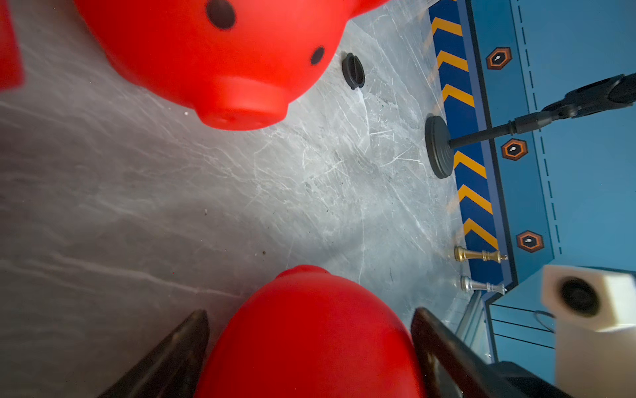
### How far ahead of your fingertips is the red piggy bank @ <230, 58>, counting only the way the gripper faces in inches?
0.6 in.

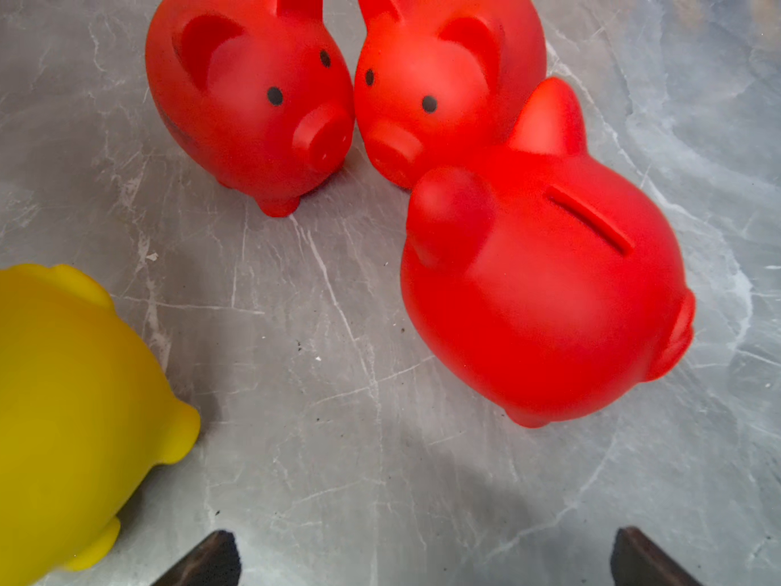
### How far ahead of your fingertips is the snout @ <325, 131>, counting only the way the gripper faces in inches?
6.6 in.

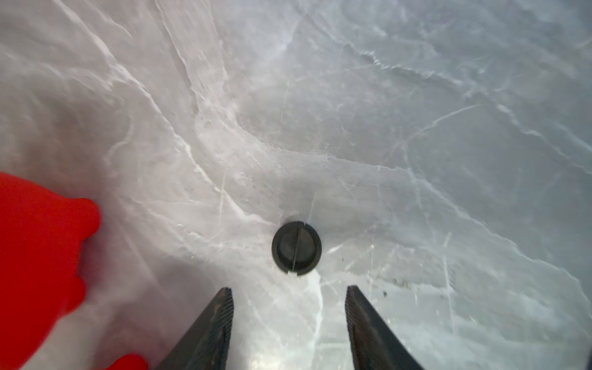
### How far ahead of your fingertips is the red piggy bank, counting only the way the gripper faces in inches?
1.2 in.

